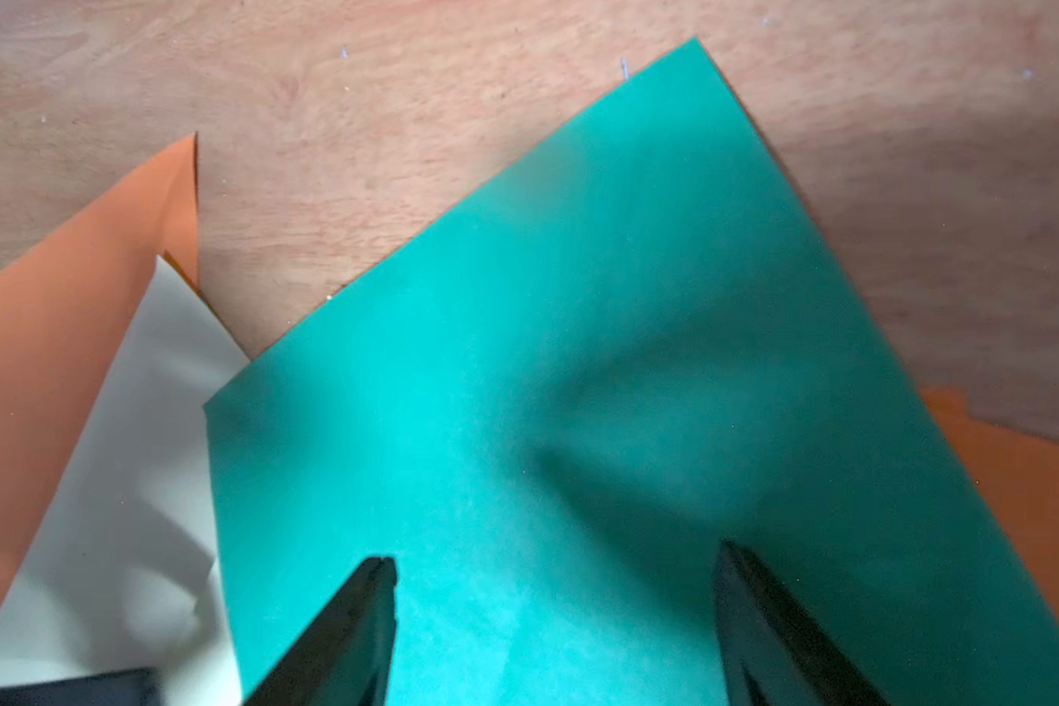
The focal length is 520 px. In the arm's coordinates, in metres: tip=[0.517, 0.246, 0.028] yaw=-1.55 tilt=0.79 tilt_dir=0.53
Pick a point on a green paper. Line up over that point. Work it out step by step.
Green paper: at (607, 379)
Where the gripper would land: (578, 560)
Offset right in the picture ≈ 0.007 m
Offset up in the picture ≈ 0.035 m
Picture right, in the arm's axes = (cos(yaw), sin(yaw)) = (cos(-1.55), sin(-1.55)) = (0.021, -1.000)
Picture up, in the arm's axes = (-sin(yaw), cos(yaw)) = (1.000, 0.021)
Move = offset right × picture right + offset up × picture up = 0.007 × (0.021, -1.000) + 0.035 × (1.000, 0.021) = (0.035, -0.006) m
New position = tip + move = (0.517, 0.246) + (0.035, -0.006) = (0.552, 0.240) m
Length of the move = √(0.035² + (-0.006)²) = 0.036 m
Already lined up (within 0.02 m)? 0.036 ≥ 0.02, so no
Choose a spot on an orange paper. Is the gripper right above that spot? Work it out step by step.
Orange paper: at (64, 296)
Where the gripper would land: (578, 560)
Offset right in the picture ≈ -0.258 m
Offset up in the picture ≈ 0.073 m
Picture right, in the arm's axes = (cos(yaw), sin(yaw)) = (cos(-1.55), sin(-1.55)) = (0.021, -1.000)
Picture up, in the arm's axes = (-sin(yaw), cos(yaw)) = (1.000, 0.021)
Move = offset right × picture right + offset up × picture up = -0.258 × (0.021, -1.000) + 0.073 × (1.000, 0.021) = (0.068, 0.260) m
New position = tip + move = (0.517, 0.246) + (0.068, 0.260) = (0.585, 0.506) m
Length of the move = √(0.068² + 0.260²) = 0.269 m
Lined up (within 0.02 m)? 0.269 ≥ 0.02, so no
